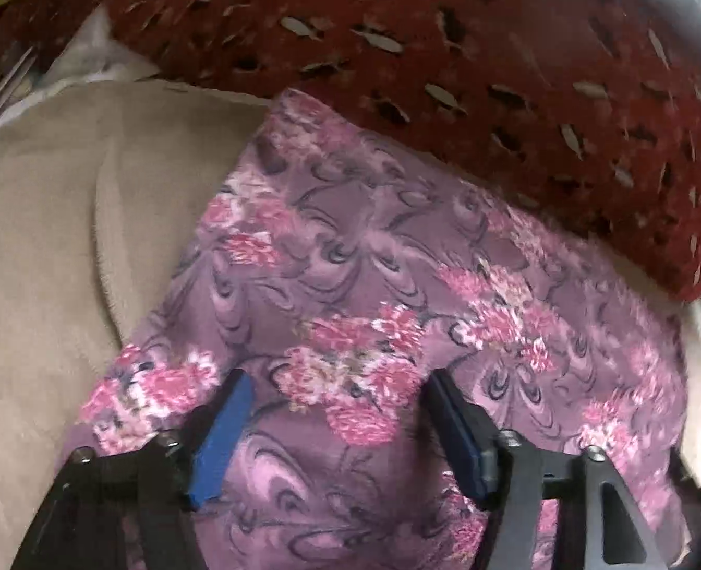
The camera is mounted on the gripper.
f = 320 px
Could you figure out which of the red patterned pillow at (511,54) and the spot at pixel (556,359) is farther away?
The red patterned pillow at (511,54) sits farther back.
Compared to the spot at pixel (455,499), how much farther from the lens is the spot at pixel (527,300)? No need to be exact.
It's 66 millimeters farther away.
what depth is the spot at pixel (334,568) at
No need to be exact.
73 millimeters from the camera.
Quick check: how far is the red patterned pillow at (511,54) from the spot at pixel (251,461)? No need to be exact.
Around 343 millimeters.
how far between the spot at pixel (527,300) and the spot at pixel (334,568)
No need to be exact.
Looks like 156 millimeters.
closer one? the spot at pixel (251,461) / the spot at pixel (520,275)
The spot at pixel (251,461), by the look of it.
